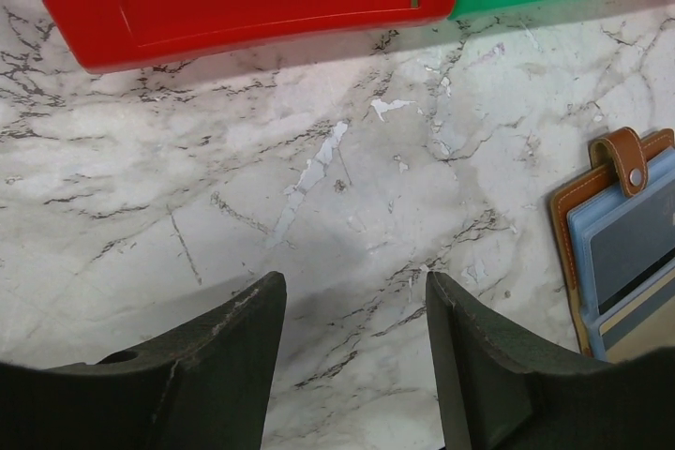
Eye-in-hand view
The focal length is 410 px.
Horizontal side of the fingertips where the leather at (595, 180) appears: right
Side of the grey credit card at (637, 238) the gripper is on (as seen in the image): left
